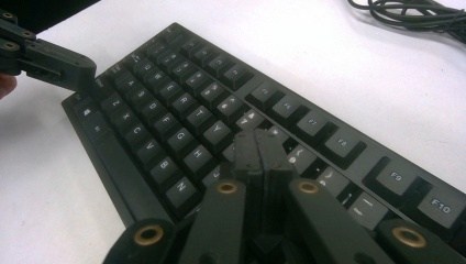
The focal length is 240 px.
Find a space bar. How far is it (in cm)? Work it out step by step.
Pixel: (143, 205)
Opposite edges: (118, 192), (142, 176)
Size in pixels = √((142 - 118)² + (192 - 176)²) = 29 px
Physical size ≈ 1.7 cm
Distance from the camera = focal length × physical size / size in pixels = 240 × 1.7 / 29 = 14.1 cm
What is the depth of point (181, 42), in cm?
21.1
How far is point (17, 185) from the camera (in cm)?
18.2
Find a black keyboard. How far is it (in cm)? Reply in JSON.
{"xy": [164, 111], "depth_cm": 16.7}
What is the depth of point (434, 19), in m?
0.176
